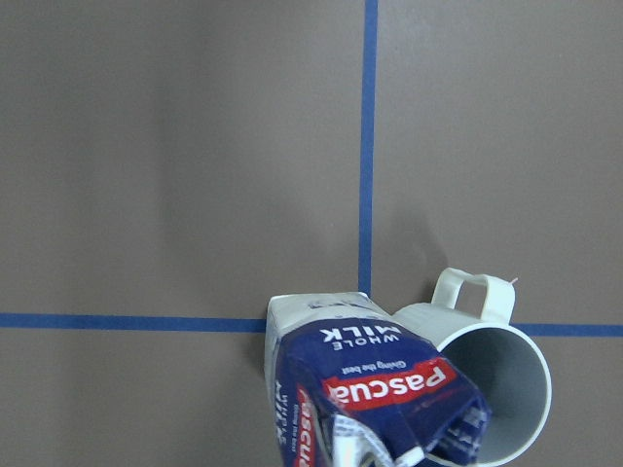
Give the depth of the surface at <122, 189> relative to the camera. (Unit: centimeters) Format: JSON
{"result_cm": 34.2}
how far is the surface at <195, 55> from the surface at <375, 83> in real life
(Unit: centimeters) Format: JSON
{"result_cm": 14.2}
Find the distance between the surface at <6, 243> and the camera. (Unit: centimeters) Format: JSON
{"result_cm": 33.4}
